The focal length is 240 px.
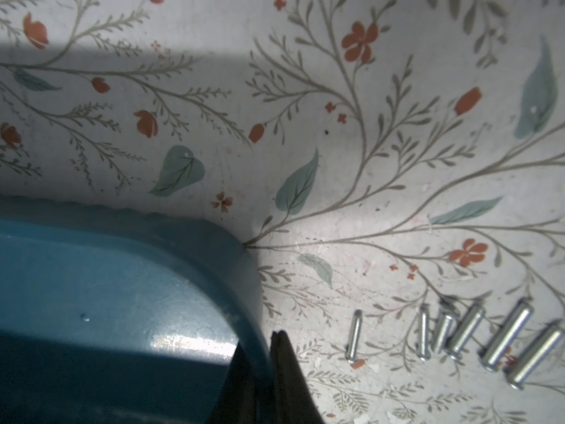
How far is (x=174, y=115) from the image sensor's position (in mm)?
108

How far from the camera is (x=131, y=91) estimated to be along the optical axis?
0.343 ft

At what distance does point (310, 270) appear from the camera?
136 mm

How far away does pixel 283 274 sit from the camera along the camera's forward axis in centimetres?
13.8

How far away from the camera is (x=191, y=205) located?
0.123 meters

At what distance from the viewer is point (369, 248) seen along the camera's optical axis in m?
0.128

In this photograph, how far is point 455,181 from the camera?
11.2 centimetres

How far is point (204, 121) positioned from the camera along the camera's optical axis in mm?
108

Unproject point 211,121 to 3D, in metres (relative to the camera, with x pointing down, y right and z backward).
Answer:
(-0.039, -0.033, -0.108)

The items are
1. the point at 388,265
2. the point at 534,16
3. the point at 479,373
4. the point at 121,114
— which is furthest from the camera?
the point at 479,373

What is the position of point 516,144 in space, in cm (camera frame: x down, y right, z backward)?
(-2.6, 9.7, -10.4)

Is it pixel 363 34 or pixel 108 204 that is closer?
pixel 363 34

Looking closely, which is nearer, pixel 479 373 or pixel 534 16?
pixel 534 16

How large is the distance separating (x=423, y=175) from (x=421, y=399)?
0.153 m

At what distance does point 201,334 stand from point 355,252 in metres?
0.102

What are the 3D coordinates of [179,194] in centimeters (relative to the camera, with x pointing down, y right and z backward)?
(-0.9, -5.5, -12.1)

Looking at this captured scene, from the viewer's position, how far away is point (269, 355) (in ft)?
0.237

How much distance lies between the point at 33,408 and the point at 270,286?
0.697 feet

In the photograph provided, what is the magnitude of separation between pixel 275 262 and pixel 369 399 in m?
0.127

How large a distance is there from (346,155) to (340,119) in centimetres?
1.5

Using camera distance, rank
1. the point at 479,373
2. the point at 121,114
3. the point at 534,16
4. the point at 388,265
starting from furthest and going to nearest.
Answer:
the point at 479,373, the point at 388,265, the point at 121,114, the point at 534,16

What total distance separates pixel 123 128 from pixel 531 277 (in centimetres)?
21.5

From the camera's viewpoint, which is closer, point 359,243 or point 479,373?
point 359,243
